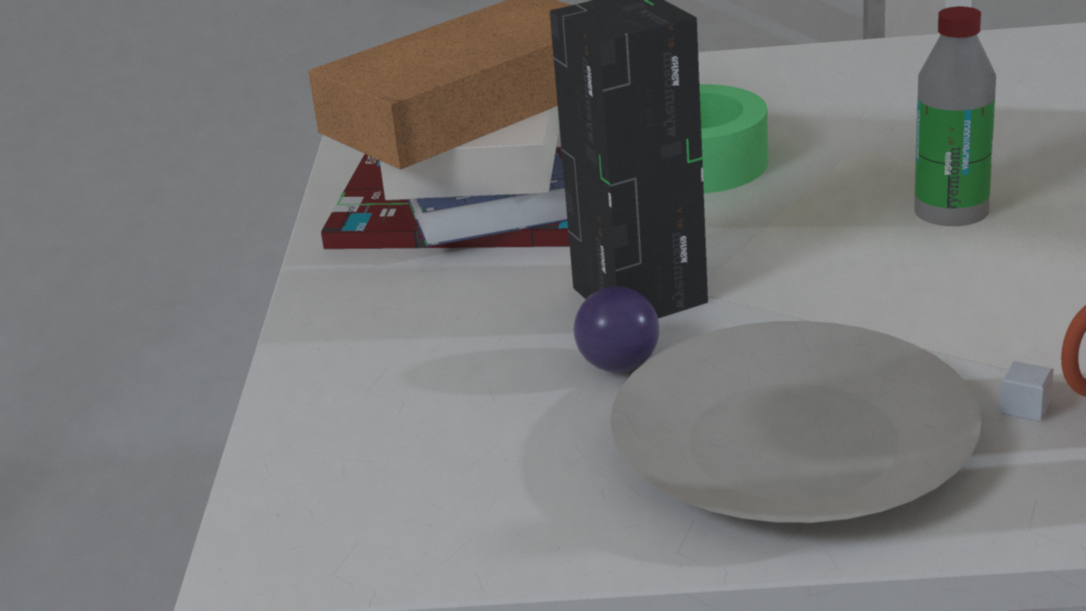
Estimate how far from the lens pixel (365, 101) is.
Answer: 1194 mm
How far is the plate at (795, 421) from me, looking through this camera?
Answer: 1011 mm
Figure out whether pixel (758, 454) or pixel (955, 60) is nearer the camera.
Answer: pixel (758, 454)
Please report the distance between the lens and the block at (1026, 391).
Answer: 990 mm
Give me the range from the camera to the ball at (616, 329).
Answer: 1051 mm
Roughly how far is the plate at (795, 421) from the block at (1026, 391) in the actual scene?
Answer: 140 mm
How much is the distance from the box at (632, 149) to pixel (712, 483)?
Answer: 241 mm
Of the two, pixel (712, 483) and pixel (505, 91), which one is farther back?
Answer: pixel (505, 91)
